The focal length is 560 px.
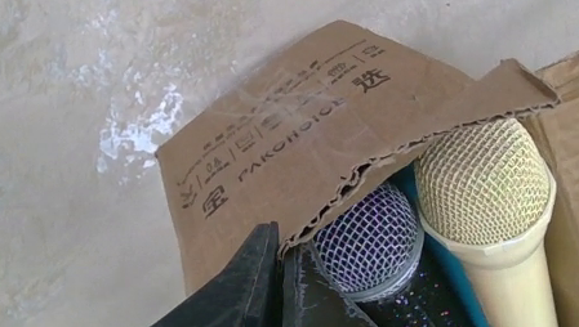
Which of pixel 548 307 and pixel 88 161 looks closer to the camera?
pixel 548 307

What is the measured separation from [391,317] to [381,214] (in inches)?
1.78

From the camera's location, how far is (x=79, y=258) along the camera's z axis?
40.7 cm

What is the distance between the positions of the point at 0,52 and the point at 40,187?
0.314ft

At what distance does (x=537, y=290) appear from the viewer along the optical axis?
9.22 inches

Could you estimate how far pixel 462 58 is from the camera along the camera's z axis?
1.246ft

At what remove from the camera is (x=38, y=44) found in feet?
1.242

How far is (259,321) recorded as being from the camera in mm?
85

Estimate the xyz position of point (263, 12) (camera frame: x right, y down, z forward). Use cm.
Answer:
(-1.7, -10.2, 37.4)

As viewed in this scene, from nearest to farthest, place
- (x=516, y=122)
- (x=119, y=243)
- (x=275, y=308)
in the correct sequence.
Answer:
(x=275, y=308)
(x=516, y=122)
(x=119, y=243)

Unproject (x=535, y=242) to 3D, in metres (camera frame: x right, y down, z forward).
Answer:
(0.095, 0.031, 0.212)

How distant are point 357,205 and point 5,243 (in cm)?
30.7

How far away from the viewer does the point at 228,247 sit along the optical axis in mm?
164

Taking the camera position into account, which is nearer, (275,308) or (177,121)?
(275,308)

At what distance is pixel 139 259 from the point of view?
0.407 meters

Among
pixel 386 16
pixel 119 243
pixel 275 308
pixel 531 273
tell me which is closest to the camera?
pixel 275 308

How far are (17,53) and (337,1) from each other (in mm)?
219

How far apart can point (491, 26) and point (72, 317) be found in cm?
36.5

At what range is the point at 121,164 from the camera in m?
0.394

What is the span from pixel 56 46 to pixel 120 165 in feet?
0.297

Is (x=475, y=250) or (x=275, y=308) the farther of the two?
(x=475, y=250)

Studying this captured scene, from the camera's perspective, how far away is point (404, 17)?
1.228ft

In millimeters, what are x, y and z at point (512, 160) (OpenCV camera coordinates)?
(76, -1, 186)
